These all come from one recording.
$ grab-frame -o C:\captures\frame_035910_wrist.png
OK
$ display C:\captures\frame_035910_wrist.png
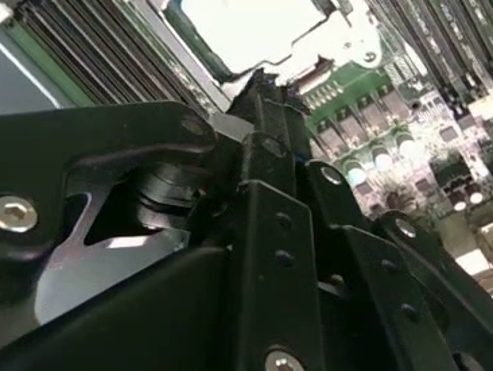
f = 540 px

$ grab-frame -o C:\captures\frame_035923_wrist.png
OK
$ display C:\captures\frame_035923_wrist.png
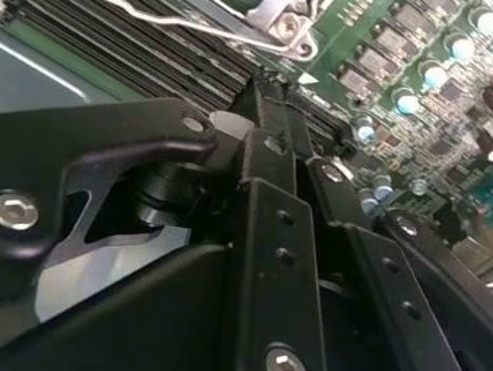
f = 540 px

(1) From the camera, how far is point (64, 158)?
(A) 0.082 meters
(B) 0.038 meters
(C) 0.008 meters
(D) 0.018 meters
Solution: A
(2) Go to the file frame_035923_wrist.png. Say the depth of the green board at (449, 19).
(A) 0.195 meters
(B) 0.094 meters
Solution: A
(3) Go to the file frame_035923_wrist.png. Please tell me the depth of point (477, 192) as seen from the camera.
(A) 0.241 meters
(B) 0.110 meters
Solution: A
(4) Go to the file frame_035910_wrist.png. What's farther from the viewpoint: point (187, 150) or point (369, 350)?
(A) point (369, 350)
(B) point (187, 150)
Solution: B
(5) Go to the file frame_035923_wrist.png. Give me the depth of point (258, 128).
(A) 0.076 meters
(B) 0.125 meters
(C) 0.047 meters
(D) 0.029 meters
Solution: B
